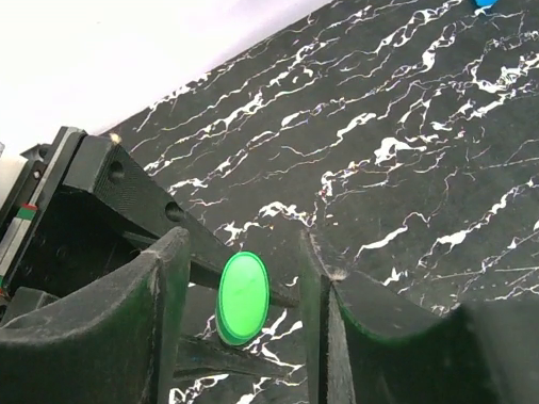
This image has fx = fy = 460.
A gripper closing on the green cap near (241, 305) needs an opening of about 0.7 inches.
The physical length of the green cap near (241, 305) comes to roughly 1.3 inches.
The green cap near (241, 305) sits 6.5 inches from the camera.
